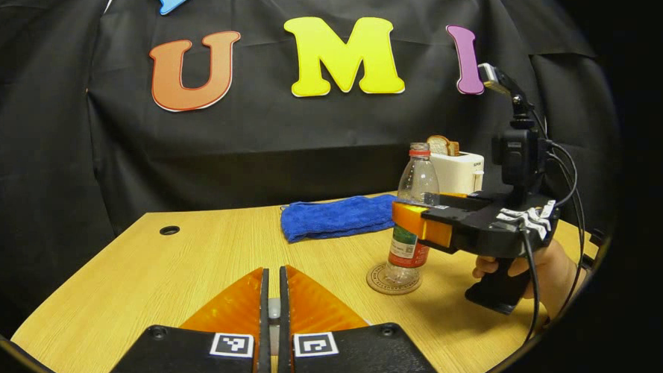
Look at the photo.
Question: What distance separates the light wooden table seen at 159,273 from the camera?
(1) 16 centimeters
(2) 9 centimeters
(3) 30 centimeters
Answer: 3

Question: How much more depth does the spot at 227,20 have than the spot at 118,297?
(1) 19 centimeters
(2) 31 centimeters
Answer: 2

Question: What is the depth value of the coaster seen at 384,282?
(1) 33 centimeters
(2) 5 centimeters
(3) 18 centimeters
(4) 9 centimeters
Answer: 1

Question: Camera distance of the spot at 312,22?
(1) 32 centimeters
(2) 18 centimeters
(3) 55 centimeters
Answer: 3

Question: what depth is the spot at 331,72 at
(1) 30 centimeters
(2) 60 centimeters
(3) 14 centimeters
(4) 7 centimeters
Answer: 2

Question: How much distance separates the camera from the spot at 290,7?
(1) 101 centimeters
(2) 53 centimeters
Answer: 2

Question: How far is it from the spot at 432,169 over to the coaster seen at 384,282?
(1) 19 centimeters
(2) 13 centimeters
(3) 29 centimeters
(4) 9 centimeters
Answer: 1

